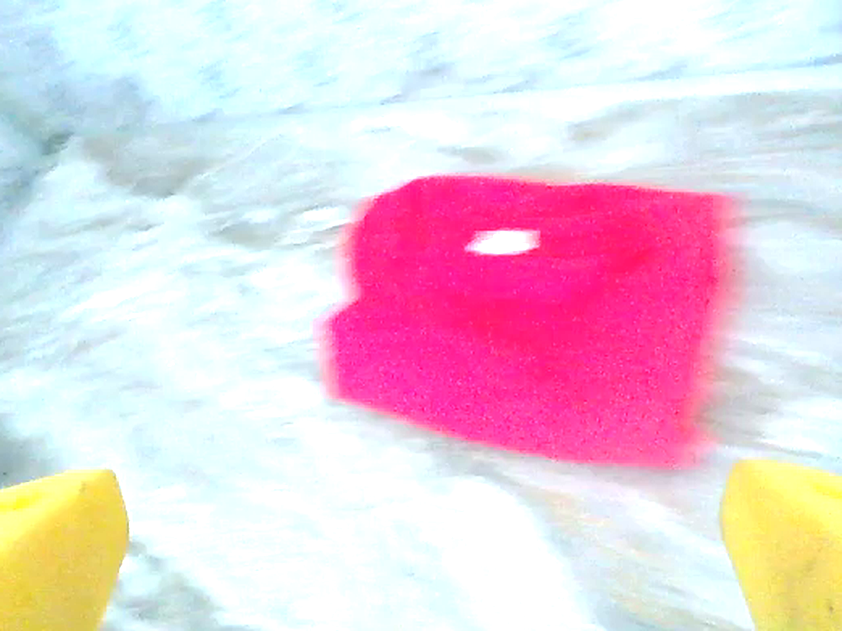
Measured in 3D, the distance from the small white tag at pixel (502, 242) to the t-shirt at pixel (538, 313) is 2.1 in.
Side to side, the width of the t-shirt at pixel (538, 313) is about 8.6 in.
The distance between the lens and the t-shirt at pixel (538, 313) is 14.5 in.
